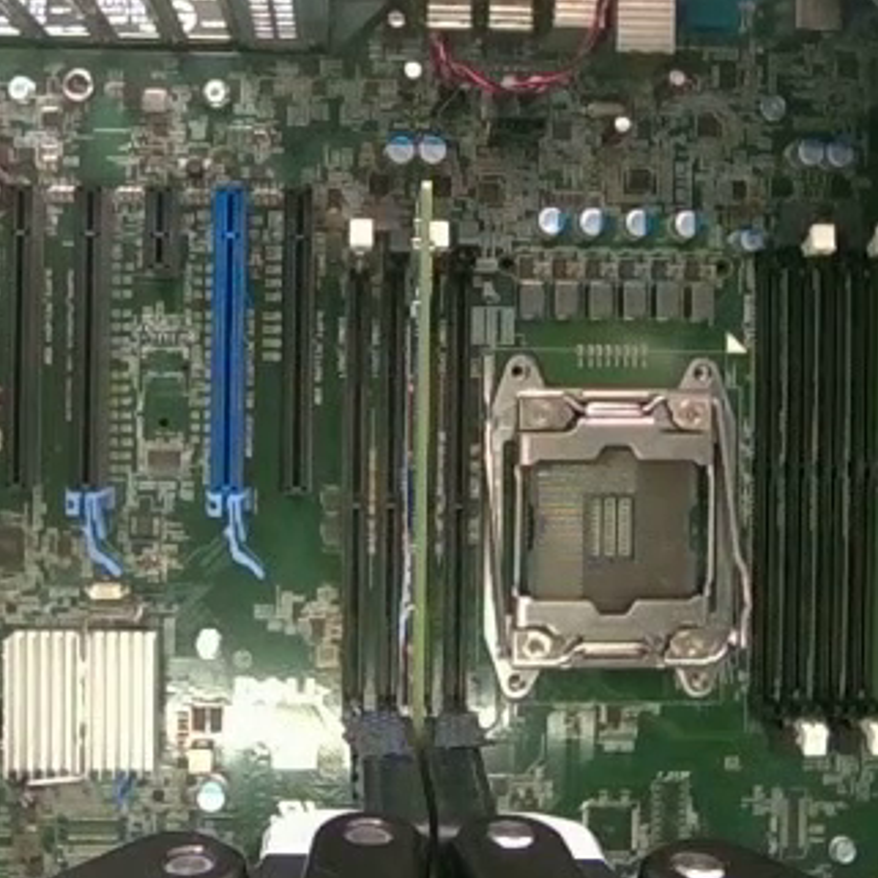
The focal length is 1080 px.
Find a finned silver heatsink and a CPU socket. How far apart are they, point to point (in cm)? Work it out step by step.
Finned silver heatsink: pixel (80, 687), depth: about 31.5 cm
CPU socket: pixel (616, 559), depth: about 32.5 cm
Difference in the image plane: about 16.3 cm
Depth difference = 32.5 - 31.5 = 1.0 cm
Straight-line distance = sqrt(difference in the image plane^2 + depth difference^2) = sqrt(16.3^2 + 1.0^2) = 16.3 cm
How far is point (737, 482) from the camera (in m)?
0.329
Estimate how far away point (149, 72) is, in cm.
32.5
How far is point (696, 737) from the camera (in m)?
0.328
